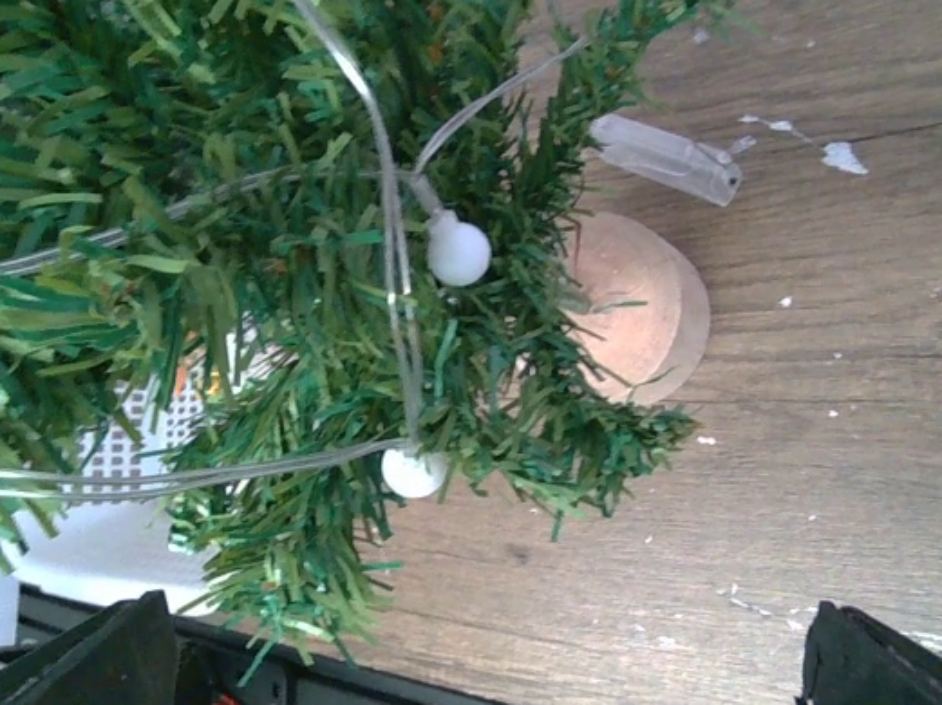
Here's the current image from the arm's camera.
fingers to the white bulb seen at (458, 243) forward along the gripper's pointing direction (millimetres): 99
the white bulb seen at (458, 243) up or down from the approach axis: up
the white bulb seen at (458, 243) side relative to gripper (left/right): left
